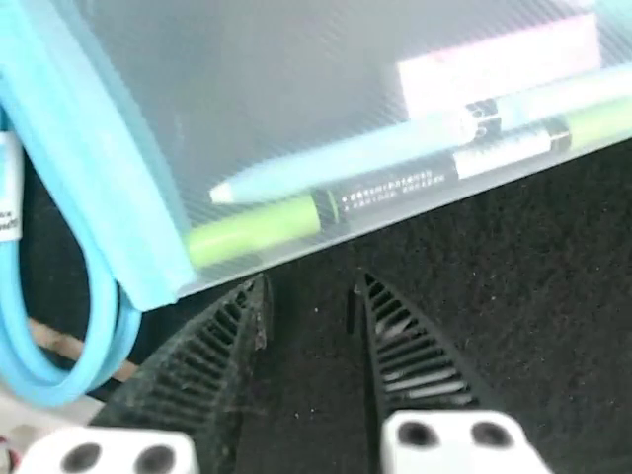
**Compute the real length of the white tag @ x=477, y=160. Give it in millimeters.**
35mm

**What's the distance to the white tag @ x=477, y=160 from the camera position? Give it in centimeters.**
15.1cm

